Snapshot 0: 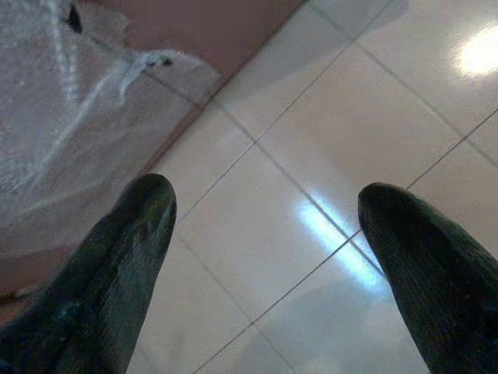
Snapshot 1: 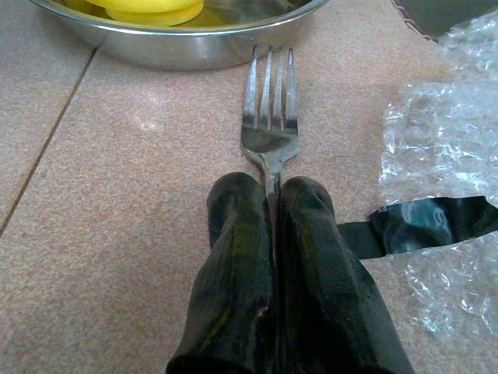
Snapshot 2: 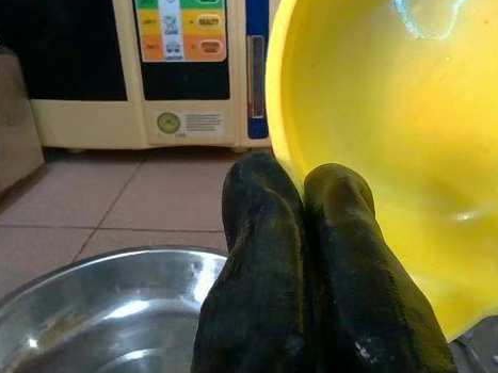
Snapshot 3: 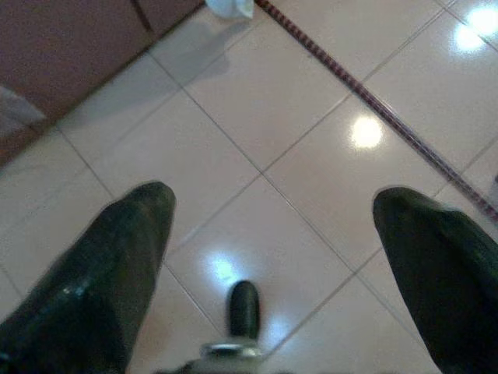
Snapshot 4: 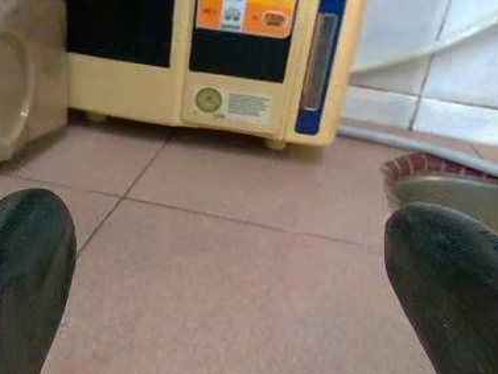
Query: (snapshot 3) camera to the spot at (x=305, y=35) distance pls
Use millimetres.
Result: Approx. 767 millimetres
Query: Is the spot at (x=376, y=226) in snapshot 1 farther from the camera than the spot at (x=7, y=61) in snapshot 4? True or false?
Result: False
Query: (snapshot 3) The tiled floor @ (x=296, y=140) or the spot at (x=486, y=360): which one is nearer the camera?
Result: The spot at (x=486, y=360)
